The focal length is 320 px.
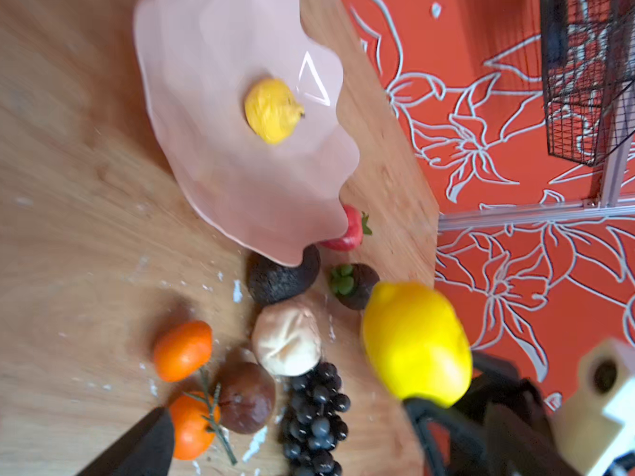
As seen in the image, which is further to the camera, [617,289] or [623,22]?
[617,289]

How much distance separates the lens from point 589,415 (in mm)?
190

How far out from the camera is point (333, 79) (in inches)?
14.32

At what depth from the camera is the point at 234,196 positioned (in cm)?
29.5

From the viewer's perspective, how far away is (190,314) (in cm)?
26.4

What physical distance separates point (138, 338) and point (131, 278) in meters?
0.041

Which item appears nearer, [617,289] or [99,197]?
[99,197]

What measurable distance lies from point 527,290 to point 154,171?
851 millimetres

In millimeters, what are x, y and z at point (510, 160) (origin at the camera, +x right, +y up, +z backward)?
(446, 168, -724)

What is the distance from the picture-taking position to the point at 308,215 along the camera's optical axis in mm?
341

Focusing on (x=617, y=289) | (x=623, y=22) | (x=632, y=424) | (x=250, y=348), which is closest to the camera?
(x=632, y=424)

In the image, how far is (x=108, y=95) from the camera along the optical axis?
0.744 ft

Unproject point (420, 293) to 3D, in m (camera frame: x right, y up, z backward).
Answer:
(0.066, -0.033, -0.201)

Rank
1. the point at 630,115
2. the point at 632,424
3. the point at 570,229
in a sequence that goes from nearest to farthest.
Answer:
1. the point at 632,424
2. the point at 630,115
3. the point at 570,229

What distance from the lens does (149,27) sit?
18.7 cm

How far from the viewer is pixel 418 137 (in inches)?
28.51

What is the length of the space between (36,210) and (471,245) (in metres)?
0.940

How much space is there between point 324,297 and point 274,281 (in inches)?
5.64

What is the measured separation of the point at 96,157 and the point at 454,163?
2.448ft

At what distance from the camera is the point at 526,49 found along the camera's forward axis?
0.513m

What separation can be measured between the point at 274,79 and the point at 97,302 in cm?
22.8

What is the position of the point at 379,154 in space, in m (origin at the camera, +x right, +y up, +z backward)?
(0.118, 0.145, -0.592)

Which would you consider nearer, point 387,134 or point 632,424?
point 632,424
